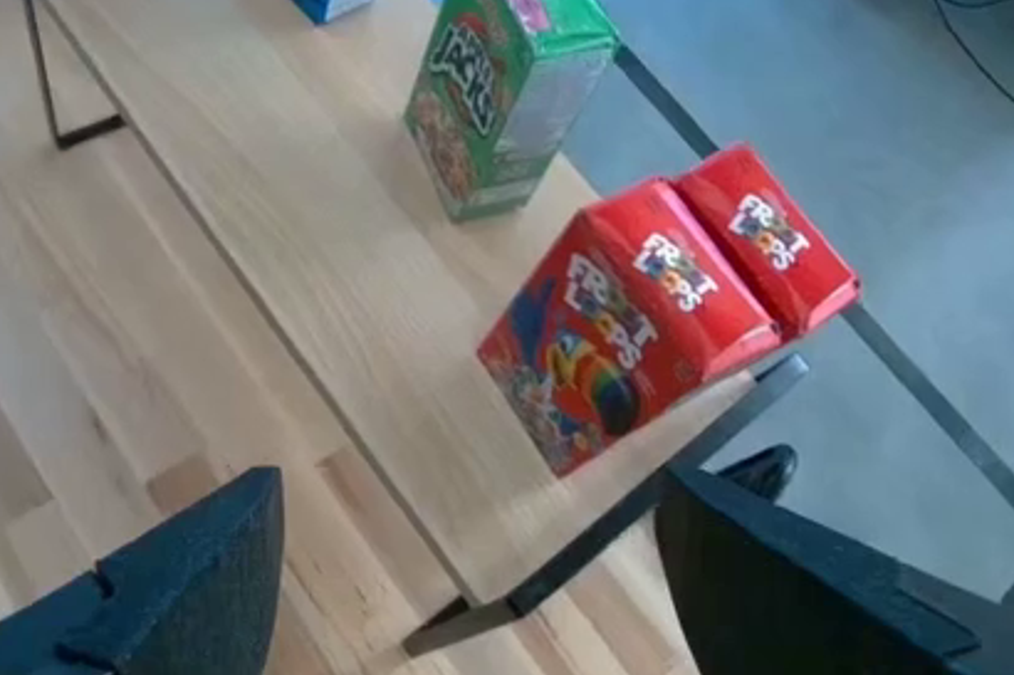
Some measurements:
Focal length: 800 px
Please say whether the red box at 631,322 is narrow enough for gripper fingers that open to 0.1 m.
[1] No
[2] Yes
2
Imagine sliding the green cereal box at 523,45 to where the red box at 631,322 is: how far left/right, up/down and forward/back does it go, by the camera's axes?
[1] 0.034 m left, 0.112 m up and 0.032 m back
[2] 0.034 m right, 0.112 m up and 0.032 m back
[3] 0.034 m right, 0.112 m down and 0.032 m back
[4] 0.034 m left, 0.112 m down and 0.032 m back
3
